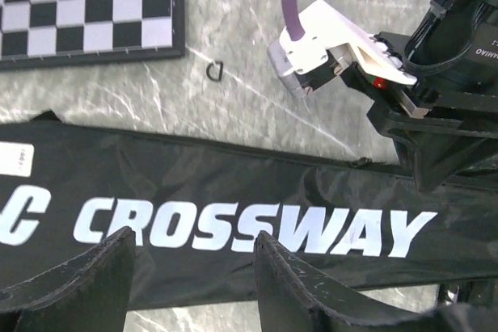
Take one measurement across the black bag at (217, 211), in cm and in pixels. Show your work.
Physical size ≈ 17.1 cm
Edges: (214, 302), (221, 143)
Apparent size = sqrt((221 - 214)^2 + (302 - 143)^2) = 159 px
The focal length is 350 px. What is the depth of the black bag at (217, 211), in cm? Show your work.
Depth = focal length * physical size / apparent size = 350 * 17.1 / 159 = 37.6 cm
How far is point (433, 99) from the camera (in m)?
0.195
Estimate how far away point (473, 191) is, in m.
0.345
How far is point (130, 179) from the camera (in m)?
0.390
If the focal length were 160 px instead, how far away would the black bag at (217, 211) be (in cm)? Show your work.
Depth = focal length * physical size / apparent size = 160 * 17.1 / 159 = 17.2 cm
